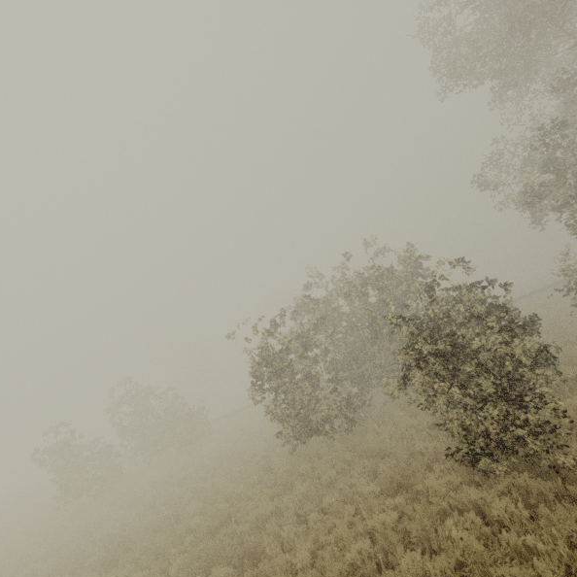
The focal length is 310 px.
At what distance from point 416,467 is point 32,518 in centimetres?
3076

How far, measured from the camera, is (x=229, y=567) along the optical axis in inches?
278

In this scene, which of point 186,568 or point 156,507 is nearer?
point 186,568

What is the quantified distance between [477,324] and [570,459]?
14.2 feet

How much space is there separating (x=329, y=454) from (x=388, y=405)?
4252 mm

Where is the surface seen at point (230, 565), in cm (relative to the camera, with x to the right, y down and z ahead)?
(-145, 698, 763)

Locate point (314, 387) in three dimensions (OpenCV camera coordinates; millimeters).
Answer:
(999, 3862, 11958)

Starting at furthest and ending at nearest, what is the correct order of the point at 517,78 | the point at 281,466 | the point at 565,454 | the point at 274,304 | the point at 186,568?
the point at 274,304
the point at 517,78
the point at 281,466
the point at 186,568
the point at 565,454

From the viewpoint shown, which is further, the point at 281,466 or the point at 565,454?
the point at 281,466

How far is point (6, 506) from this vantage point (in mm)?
28902

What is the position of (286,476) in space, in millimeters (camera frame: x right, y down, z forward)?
(-83, 6453, 10459)

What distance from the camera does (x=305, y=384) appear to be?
10.9m

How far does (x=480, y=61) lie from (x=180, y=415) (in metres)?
29.1

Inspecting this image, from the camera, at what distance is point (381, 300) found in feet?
43.7

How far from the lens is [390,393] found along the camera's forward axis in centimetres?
644

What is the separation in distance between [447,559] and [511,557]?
0.94 meters

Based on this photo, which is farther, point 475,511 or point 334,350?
point 334,350

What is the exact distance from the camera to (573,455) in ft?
19.6

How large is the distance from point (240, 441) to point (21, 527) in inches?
650

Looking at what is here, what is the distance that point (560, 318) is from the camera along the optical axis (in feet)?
55.3

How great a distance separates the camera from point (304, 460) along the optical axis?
11.2 meters

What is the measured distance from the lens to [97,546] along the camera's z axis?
12251mm

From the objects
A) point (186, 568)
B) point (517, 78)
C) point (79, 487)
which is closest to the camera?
point (186, 568)
